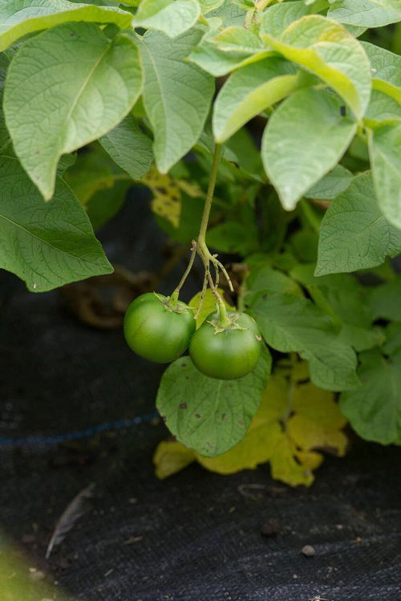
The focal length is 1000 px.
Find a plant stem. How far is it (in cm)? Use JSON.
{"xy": [204, 246], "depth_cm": 33.5}
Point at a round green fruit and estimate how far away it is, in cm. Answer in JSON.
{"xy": [226, 347], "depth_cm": 33.4}
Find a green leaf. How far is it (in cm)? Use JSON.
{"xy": [68, 89], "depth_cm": 30.4}
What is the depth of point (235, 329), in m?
0.338
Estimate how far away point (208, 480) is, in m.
0.472
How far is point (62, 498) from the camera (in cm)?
46.9
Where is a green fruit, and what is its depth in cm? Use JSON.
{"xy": [158, 327], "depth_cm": 33.8}
